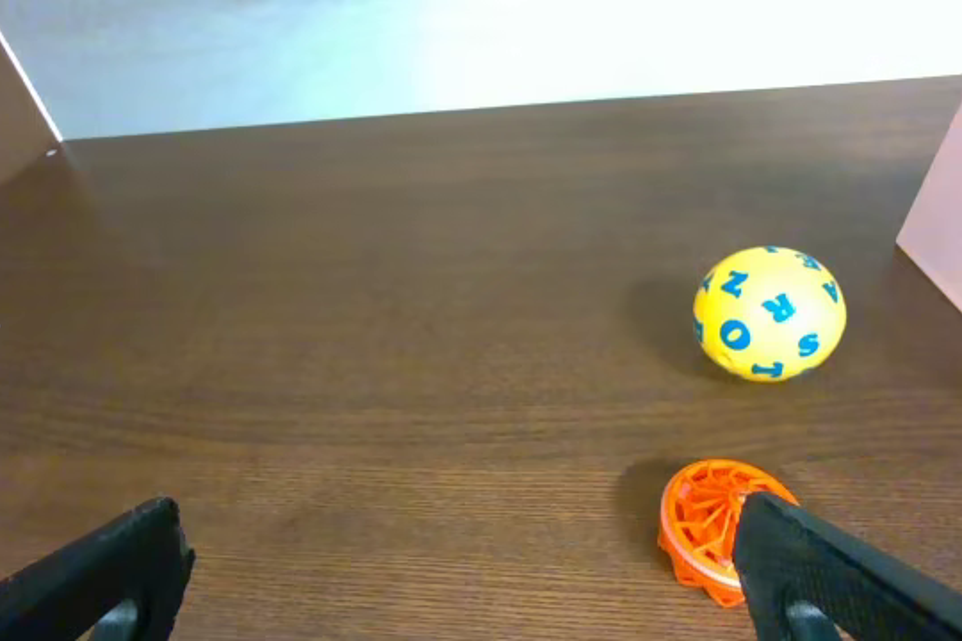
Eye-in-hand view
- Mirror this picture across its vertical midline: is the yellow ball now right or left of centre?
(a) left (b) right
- a
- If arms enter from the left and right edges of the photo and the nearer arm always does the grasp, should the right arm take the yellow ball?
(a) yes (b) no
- a
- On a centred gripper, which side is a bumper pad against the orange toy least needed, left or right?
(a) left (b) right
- a
